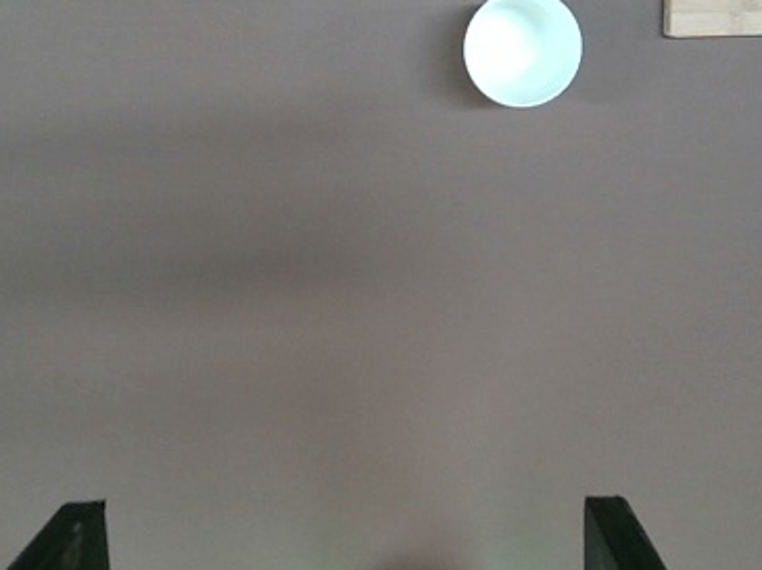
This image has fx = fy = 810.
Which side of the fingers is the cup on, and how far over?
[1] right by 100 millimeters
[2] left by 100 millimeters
[1] right by 100 millimeters
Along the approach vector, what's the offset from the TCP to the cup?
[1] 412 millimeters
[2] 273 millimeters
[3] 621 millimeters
[1] 412 millimeters
